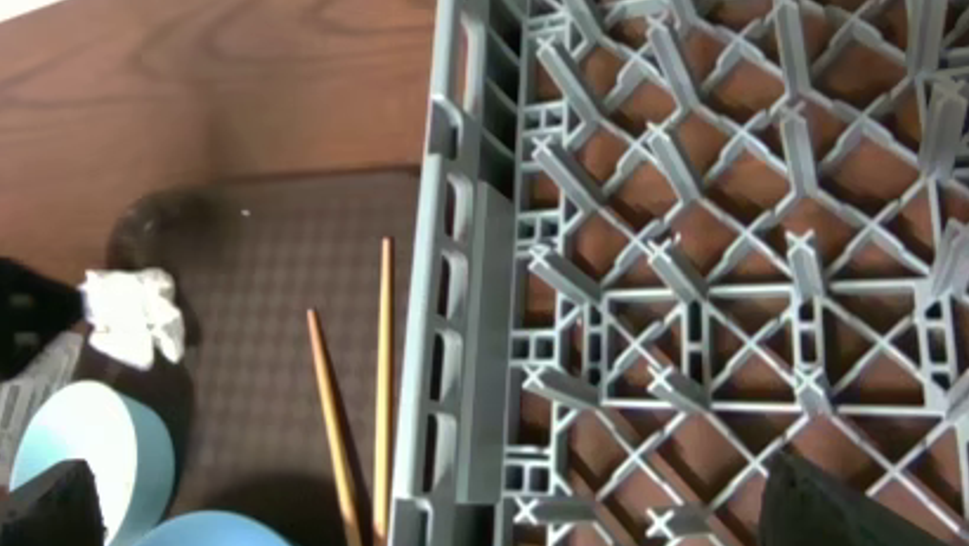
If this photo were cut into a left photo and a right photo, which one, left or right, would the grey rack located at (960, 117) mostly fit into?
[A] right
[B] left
[A]
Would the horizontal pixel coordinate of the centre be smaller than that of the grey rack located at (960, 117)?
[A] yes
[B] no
[A]
